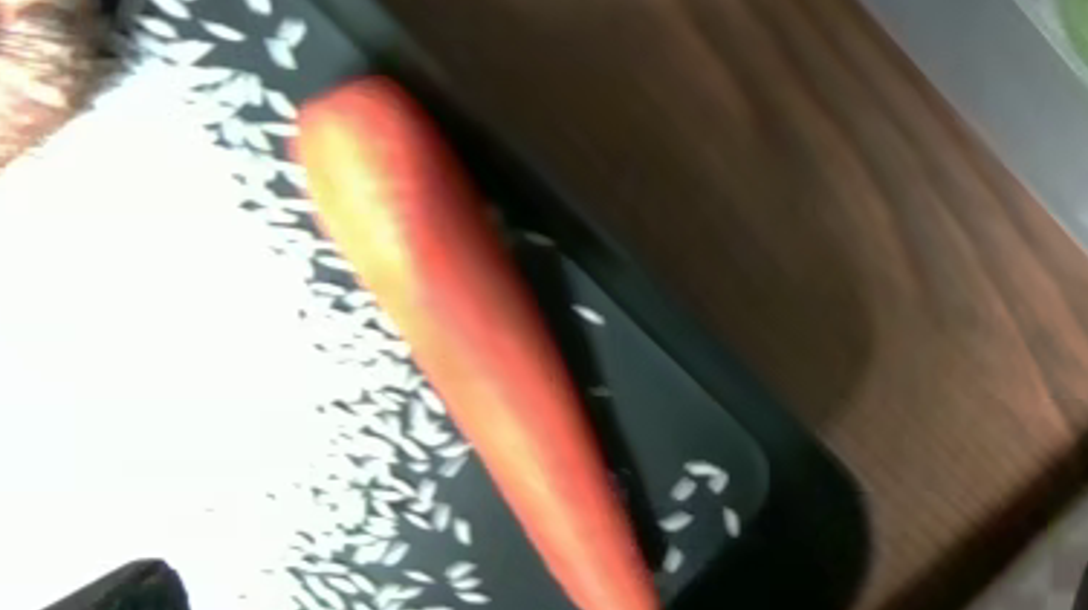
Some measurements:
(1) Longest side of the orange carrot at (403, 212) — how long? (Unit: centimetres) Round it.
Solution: about 13cm
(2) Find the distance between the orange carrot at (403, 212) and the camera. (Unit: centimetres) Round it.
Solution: about 18cm
